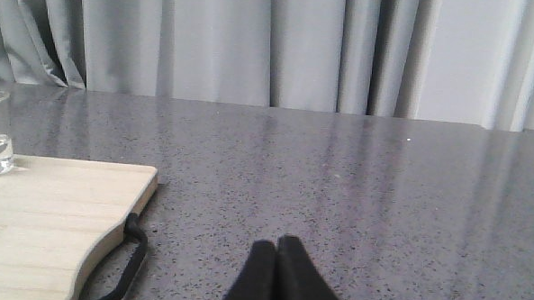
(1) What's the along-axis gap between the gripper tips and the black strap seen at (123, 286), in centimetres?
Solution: 10.9
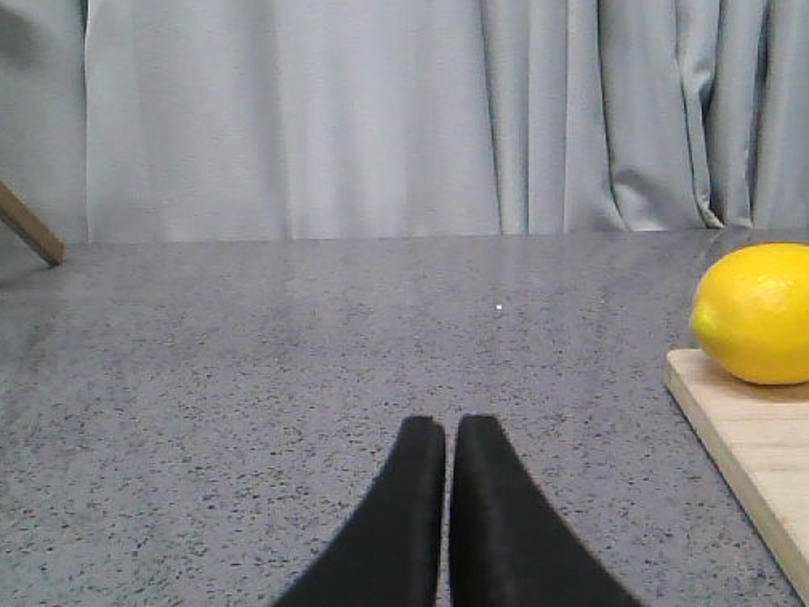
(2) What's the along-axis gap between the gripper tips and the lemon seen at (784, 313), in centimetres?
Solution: 21.2
